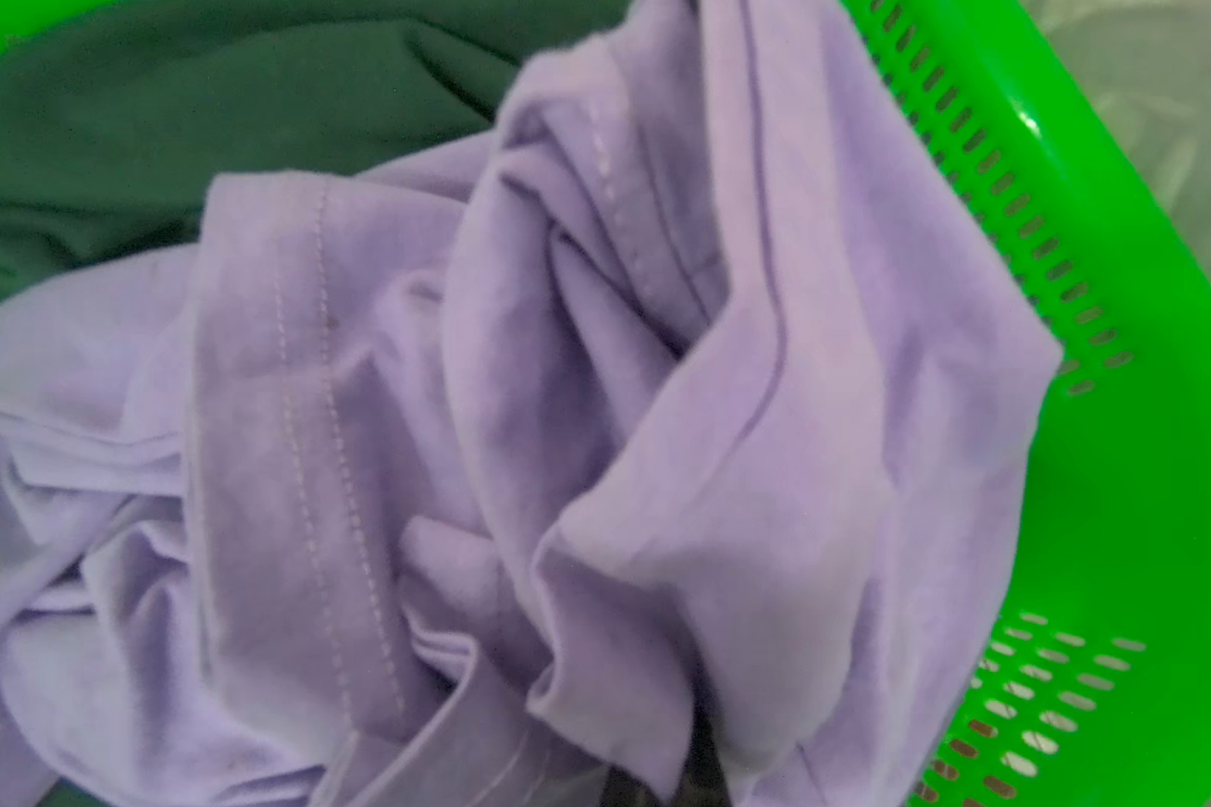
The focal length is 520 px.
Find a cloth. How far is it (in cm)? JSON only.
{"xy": [361, 449], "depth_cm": 9.6}
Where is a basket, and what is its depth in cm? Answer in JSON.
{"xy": [1138, 662], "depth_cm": 12.8}
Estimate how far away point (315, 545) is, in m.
0.091
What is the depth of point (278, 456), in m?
0.091
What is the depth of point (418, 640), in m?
0.094
